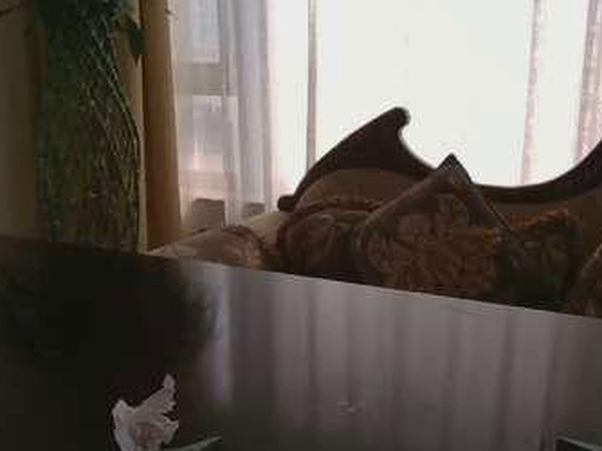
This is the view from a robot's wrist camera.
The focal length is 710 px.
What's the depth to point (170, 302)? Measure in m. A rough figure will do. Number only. 0.6
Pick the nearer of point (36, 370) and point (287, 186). point (36, 370)
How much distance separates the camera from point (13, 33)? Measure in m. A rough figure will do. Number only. 2.9
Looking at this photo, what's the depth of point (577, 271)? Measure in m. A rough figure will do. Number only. 1.5
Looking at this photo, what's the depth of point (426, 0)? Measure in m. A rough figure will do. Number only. 2.4
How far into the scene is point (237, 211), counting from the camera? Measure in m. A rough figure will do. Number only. 2.8
